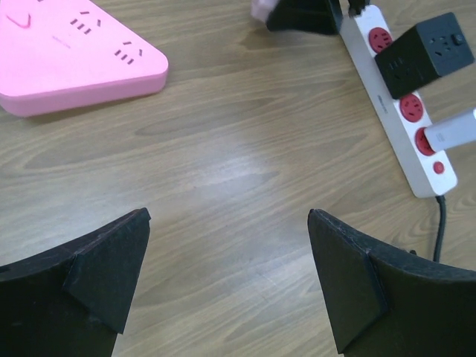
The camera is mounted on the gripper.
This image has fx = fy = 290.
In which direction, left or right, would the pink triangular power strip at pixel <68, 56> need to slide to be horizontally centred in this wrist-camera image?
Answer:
Right
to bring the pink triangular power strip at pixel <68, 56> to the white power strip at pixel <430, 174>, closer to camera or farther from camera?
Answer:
Farther
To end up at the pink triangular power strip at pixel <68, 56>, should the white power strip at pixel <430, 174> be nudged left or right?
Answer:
Left
